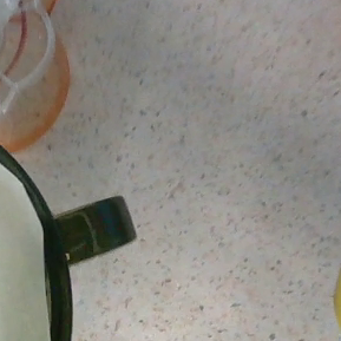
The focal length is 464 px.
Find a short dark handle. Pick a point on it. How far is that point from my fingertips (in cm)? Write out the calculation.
Where the fingertips would meet: pixel (139, 283), depth ~ 9.3 cm
Short dark handle: pixel (97, 227), depth ~ 12.3 cm
Forward = object depth - fingertip depth = 12.3 - 9.3 = 3.0 cm
Right of the fingertips ~ -1.1 cm
Down from the fingertips ~ -0.4 cm
Straight-line distance = sqrt(forward**2 + right**2 + down**2) = sqrt(3.0**2 + (-1.1)**2 + (-0.4)**2) = 3.2 cm
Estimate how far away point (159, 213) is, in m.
0.29
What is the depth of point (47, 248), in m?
0.11
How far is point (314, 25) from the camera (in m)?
0.33
